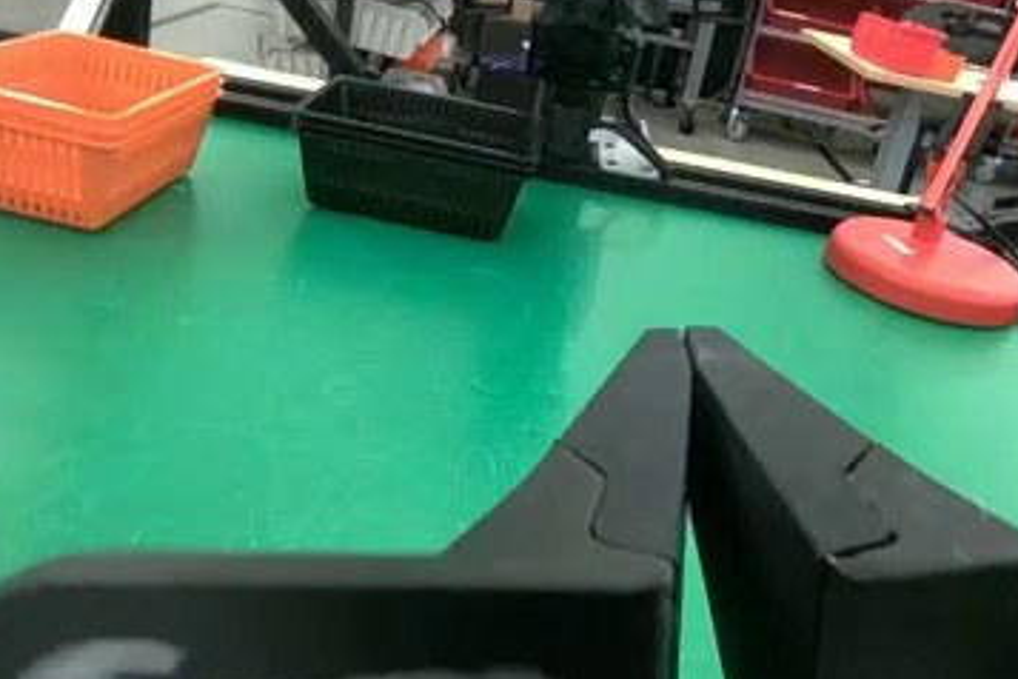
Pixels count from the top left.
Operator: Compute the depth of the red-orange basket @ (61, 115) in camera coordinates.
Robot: about 45.0 centimeters
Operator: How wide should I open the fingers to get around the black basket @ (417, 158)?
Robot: about 13.7 centimeters
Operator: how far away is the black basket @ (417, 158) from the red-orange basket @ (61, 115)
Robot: about 19.1 centimeters
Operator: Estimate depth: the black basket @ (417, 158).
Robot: about 56.2 centimeters
